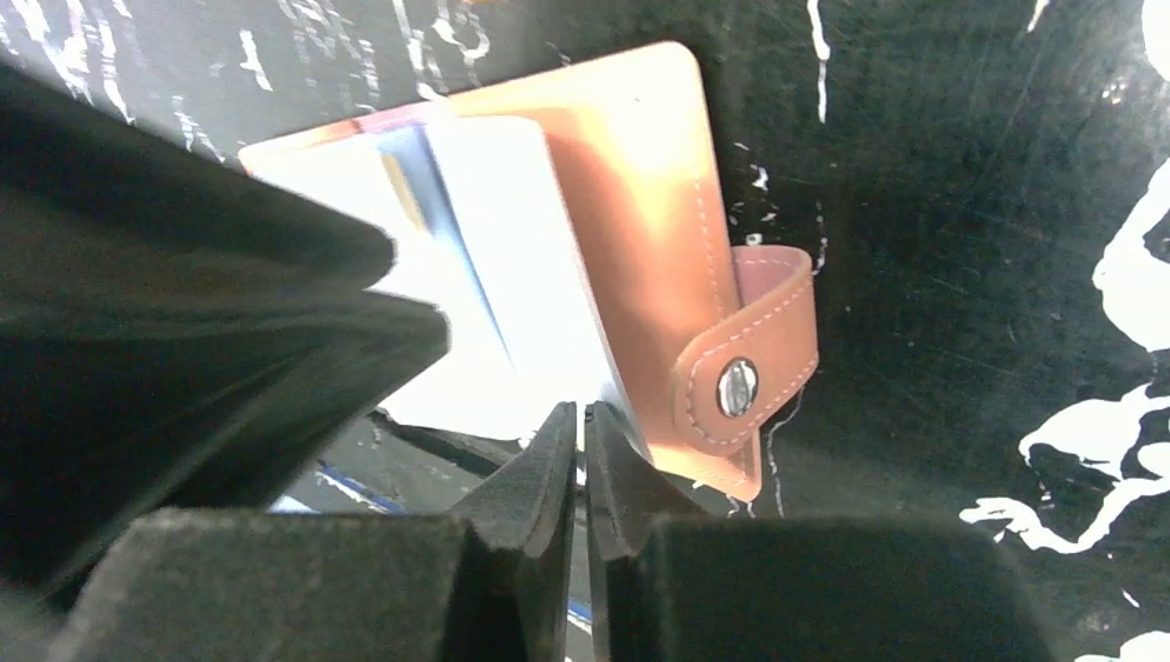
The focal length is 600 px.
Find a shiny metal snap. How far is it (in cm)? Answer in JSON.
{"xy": [737, 389], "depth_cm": 10.5}
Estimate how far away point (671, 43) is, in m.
0.106
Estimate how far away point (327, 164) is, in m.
0.162
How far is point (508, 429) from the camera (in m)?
0.192
